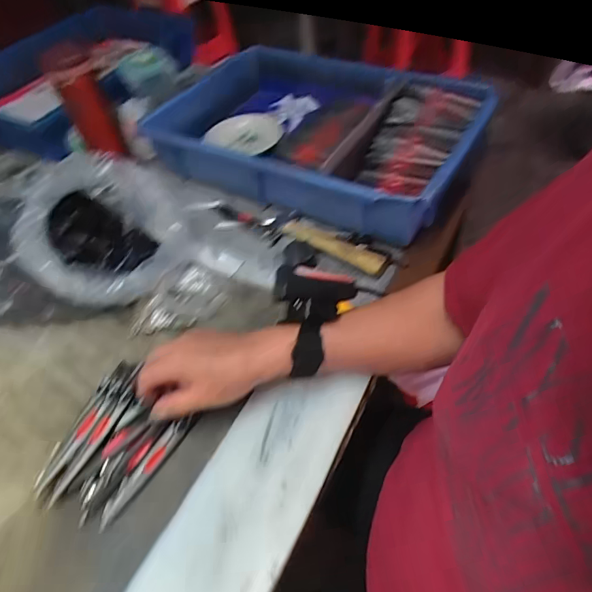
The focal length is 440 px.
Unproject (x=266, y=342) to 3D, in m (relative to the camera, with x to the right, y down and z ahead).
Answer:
(-0.025, 0.040, 0.380)

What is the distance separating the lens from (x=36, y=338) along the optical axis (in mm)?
490

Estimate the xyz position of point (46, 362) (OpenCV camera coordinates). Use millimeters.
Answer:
(-266, 71, 467)

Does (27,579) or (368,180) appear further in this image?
(368,180)

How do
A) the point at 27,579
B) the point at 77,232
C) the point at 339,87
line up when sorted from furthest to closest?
the point at 339,87
the point at 77,232
the point at 27,579

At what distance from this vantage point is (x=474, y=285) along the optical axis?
341 millimetres

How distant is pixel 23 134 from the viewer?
758mm

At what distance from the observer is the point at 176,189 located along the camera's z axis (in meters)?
0.60

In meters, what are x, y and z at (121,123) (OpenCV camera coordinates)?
(-0.252, -0.250, 0.634)

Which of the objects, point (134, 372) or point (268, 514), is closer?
point (268, 514)

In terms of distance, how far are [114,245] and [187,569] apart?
14.47 inches

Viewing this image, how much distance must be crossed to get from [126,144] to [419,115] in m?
0.44

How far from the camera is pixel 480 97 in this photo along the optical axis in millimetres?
615

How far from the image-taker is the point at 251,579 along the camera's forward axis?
319mm

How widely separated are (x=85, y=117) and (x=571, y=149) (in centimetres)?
167.4

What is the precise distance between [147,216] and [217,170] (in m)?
0.14

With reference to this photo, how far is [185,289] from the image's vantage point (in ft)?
1.66

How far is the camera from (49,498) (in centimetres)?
36.8

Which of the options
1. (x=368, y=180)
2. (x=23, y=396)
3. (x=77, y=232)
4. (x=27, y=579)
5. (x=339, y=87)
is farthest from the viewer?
(x=339, y=87)

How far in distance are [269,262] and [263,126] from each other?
0.33 metres

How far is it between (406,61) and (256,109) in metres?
1.03

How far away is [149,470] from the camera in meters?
0.38

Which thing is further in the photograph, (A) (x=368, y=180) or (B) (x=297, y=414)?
(A) (x=368, y=180)
